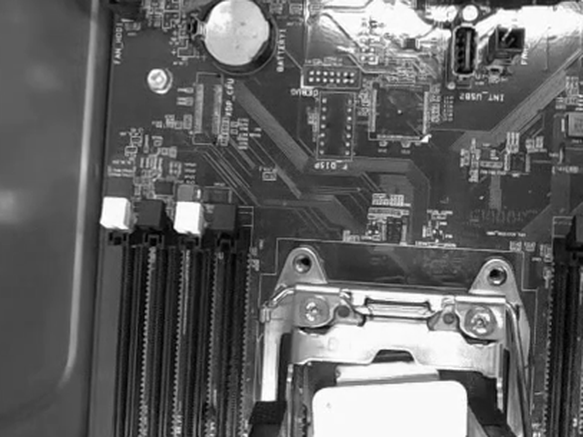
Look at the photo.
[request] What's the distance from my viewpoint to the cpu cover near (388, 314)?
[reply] approximately 15.8 cm
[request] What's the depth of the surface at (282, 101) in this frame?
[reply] approximately 16.8 cm
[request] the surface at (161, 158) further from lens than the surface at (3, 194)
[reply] yes
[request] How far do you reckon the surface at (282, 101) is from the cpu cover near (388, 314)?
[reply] approximately 6.9 cm
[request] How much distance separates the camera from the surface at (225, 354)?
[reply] approximately 17.1 cm
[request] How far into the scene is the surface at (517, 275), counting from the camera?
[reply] approximately 15.8 cm
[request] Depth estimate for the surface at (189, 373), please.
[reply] approximately 17.2 cm
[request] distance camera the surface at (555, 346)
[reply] approximately 15.5 cm
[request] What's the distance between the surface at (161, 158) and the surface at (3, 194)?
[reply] approximately 4.7 cm
